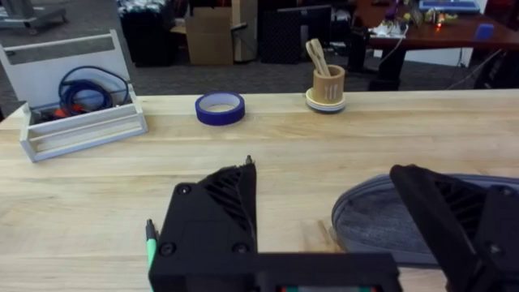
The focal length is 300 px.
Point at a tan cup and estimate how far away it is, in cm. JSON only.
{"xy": [328, 85], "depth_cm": 55.9}
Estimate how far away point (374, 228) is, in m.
0.306
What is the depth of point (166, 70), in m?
3.144
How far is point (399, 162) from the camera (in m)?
0.461
